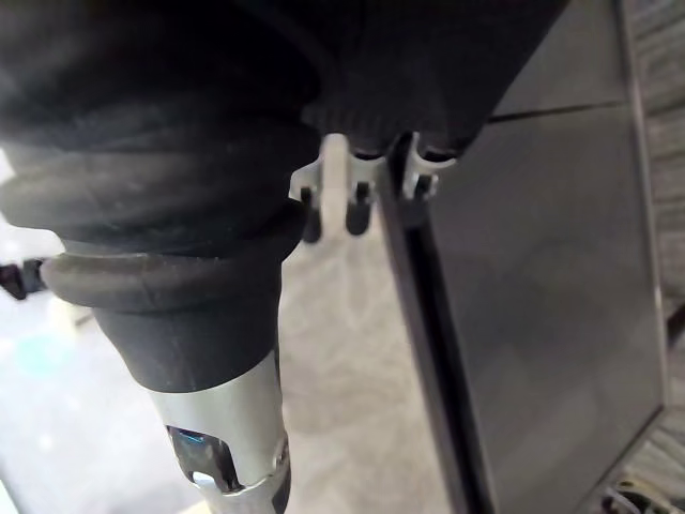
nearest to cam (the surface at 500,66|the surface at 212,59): the surface at 212,59
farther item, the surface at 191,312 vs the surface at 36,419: the surface at 36,419
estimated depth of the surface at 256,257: 65 mm
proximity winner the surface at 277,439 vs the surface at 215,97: the surface at 215,97
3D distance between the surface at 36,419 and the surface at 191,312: 690 mm
